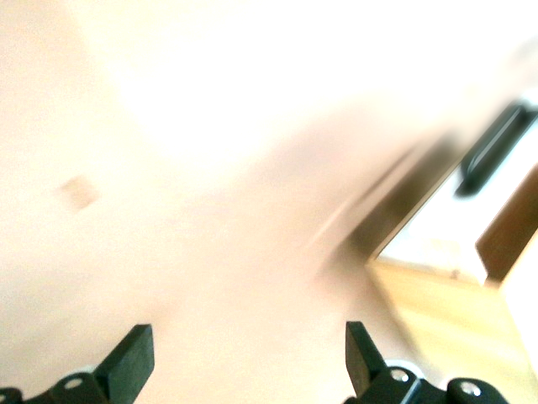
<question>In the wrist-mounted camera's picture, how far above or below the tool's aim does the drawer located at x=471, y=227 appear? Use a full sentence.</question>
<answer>In the tool frame, the up-or-down offset from the tool line to the drawer located at x=471, y=227 is 0.023 meters up.</answer>
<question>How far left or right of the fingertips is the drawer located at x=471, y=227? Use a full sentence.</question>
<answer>Measured sideways from the fingers, the position of the drawer located at x=471, y=227 is 0.223 meters right.</answer>
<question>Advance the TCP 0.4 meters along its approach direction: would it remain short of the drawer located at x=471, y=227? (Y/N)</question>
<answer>N</answer>
